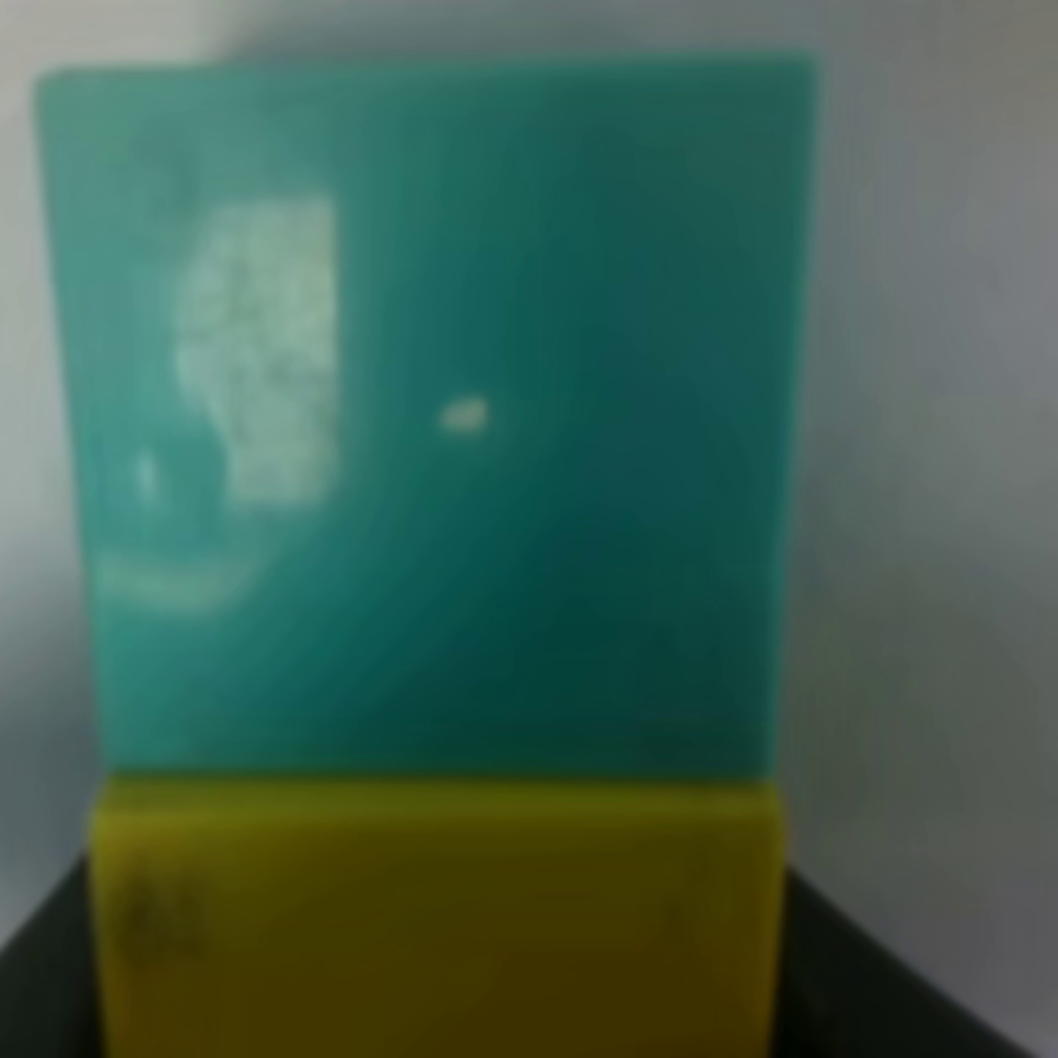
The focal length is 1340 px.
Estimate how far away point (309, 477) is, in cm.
8.3
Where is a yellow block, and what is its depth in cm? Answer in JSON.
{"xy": [300, 915], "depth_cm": 8.8}
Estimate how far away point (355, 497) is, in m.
0.083
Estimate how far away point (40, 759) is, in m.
0.126
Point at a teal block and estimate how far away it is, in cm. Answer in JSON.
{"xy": [428, 340], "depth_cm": 8.0}
